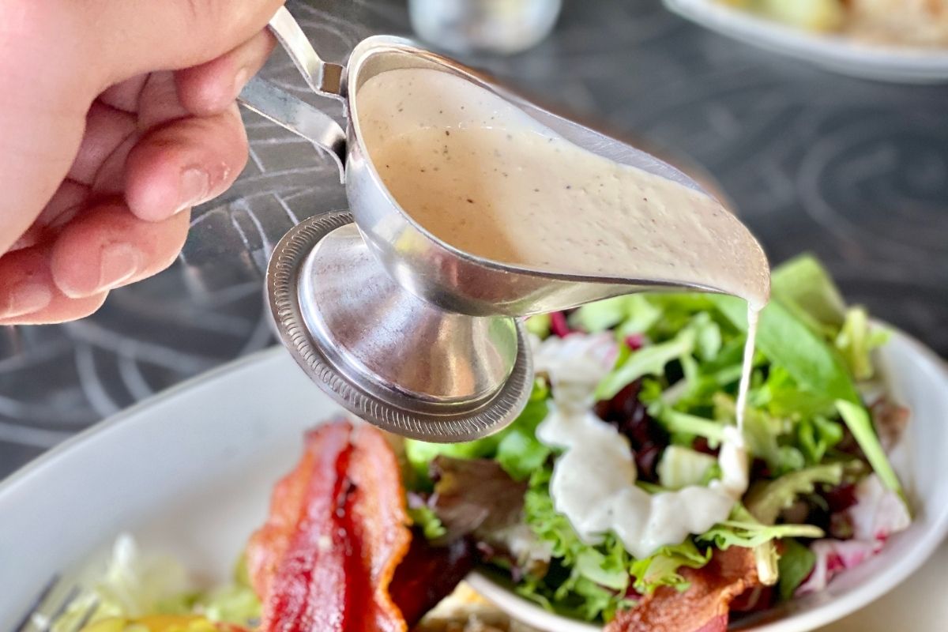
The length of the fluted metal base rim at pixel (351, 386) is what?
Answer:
0.052 metres
